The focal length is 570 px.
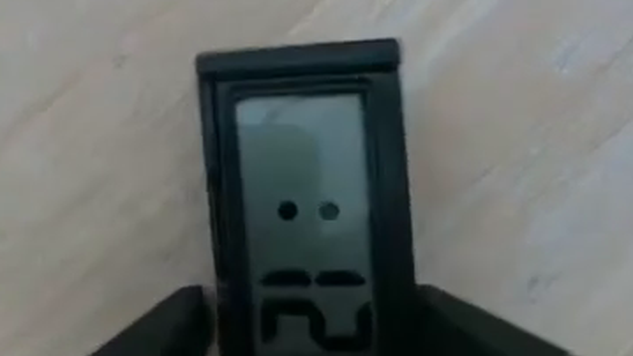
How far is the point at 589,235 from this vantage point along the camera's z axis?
0.124 meters

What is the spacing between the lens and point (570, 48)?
0.402ft

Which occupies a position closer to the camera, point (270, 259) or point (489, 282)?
point (270, 259)

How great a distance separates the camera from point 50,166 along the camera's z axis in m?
0.107

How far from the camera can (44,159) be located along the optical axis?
107 millimetres

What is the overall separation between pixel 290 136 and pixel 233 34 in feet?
0.107

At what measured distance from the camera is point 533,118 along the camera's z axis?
12.2 centimetres

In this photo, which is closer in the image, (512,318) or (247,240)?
(247,240)

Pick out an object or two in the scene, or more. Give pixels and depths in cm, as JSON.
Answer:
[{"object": "grey display", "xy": [309, 226], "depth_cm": 9.3}]

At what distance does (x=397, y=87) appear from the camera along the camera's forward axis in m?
0.095

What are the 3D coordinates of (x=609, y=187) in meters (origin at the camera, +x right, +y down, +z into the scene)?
(0.059, 0.002, 0.124)

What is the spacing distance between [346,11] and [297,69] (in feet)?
0.102

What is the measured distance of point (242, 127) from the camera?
0.298ft

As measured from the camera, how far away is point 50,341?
0.351 ft

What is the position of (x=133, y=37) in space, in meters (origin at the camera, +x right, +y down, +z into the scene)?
(-0.036, -0.028, 0.110)

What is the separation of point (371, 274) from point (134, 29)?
6.5 cm
